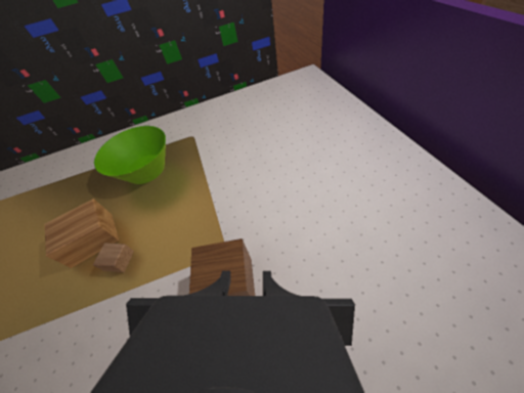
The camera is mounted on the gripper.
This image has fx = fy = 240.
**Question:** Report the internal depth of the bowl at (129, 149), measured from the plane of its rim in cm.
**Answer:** 4

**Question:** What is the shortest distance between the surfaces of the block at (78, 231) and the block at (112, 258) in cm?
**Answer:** 1

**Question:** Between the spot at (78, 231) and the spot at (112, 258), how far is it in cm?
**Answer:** 6

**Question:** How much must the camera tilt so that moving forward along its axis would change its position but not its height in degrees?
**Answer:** 52

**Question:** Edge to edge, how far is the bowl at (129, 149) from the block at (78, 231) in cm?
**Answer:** 4

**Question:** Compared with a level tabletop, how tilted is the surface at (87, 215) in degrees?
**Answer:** 0

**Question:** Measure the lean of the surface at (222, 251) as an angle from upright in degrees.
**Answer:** 90

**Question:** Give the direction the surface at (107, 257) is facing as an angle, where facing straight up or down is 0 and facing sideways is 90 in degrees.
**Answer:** 0

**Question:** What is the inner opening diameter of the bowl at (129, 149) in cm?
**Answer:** 11

